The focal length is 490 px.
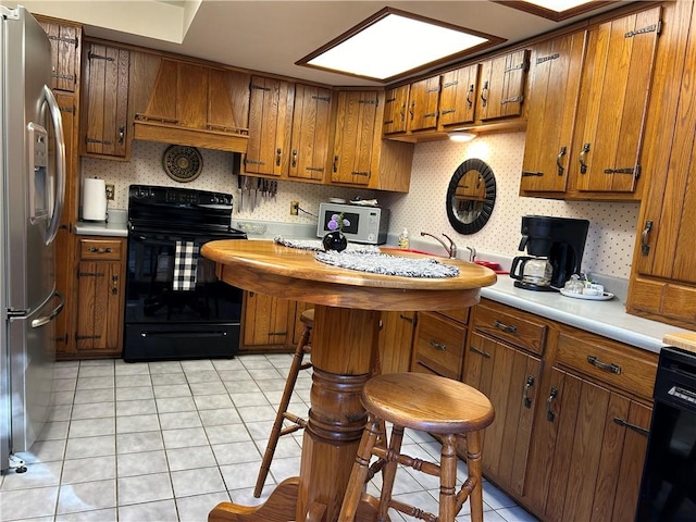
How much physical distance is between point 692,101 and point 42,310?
2.88 metres

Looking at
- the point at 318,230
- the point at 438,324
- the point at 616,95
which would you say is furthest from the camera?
the point at 318,230

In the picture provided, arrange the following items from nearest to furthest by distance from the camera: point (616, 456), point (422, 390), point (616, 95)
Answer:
point (422, 390) < point (616, 456) < point (616, 95)

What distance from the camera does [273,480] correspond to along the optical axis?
7.22 ft

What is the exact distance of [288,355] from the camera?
4.04m

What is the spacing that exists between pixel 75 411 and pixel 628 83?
10.4 feet

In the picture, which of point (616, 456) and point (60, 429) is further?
point (60, 429)

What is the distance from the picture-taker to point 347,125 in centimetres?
408

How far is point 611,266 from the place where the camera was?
8.07ft

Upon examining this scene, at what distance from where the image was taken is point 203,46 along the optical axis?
3.35 meters

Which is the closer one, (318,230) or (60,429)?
(60,429)

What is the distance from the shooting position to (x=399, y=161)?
4.10m

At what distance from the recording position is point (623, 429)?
170 centimetres

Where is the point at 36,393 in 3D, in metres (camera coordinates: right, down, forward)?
(-1.42, 0.60, 2.22)

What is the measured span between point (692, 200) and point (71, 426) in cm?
299

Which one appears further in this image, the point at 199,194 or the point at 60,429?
the point at 199,194

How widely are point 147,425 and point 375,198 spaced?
2912mm

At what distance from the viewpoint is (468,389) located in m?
1.50

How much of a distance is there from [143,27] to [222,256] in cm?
267

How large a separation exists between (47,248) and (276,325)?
191 centimetres

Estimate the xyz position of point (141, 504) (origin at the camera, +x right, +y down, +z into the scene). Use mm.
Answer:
(-823, 970, 1949)

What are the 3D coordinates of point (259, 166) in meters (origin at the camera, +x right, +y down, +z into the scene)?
(-0.72, -0.77, 3.98)

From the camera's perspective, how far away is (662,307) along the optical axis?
1.92m
